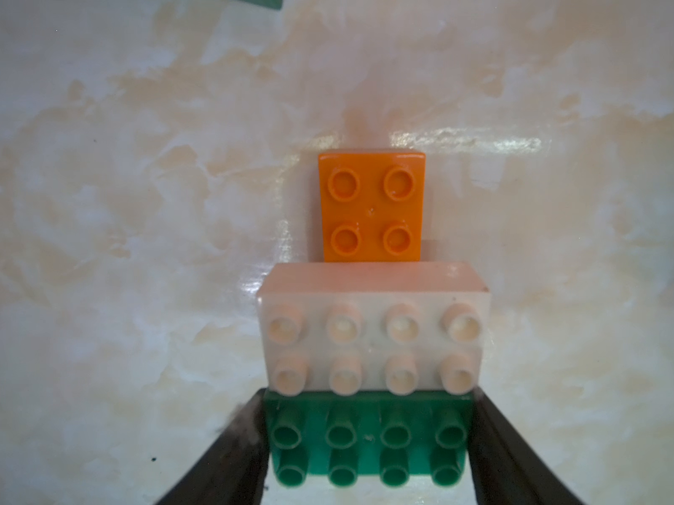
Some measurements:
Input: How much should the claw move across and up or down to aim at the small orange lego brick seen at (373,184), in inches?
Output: right by 0.1, then up by 2.6
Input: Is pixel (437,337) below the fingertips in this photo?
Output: no
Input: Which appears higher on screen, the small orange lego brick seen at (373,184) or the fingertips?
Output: the small orange lego brick seen at (373,184)
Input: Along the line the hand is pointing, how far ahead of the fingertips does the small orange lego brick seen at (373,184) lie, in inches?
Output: 0.8
